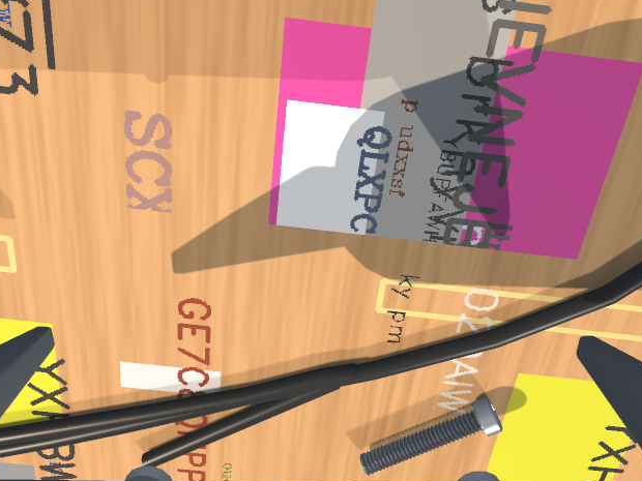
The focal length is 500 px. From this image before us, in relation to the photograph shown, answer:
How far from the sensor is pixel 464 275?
12.3cm

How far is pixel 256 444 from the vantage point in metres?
0.15

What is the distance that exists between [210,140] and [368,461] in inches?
3.75

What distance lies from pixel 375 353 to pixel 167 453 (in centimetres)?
6.5

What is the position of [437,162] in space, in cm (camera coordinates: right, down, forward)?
(2.6, -1.7, 11.2)

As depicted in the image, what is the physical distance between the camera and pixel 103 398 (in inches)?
5.51

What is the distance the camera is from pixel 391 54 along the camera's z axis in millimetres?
103

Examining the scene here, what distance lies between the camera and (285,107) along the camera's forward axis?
108 millimetres

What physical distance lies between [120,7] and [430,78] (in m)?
0.06

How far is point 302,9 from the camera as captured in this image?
3.94 inches

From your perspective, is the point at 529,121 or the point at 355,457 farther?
the point at 355,457

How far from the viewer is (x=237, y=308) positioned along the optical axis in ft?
0.42

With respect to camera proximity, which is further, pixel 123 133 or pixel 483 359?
pixel 483 359

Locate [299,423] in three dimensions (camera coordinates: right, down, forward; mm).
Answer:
(-6, 52, 142)

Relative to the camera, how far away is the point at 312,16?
0.10m

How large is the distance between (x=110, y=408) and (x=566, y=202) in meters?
0.13

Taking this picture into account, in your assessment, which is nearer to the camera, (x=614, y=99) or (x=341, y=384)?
(x=614, y=99)
